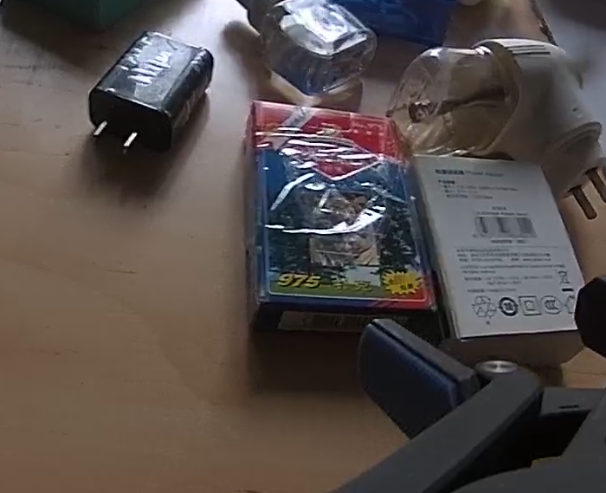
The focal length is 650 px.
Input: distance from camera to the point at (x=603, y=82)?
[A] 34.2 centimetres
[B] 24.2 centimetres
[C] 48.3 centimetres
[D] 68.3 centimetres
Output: [A]
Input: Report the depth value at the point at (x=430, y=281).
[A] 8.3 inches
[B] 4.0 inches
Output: [A]
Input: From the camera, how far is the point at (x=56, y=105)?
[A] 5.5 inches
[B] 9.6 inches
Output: [B]
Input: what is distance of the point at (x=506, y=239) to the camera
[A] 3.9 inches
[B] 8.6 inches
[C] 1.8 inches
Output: [B]
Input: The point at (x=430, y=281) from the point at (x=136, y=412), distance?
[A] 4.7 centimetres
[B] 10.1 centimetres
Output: [B]
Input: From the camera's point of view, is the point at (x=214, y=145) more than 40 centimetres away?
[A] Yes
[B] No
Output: [B]
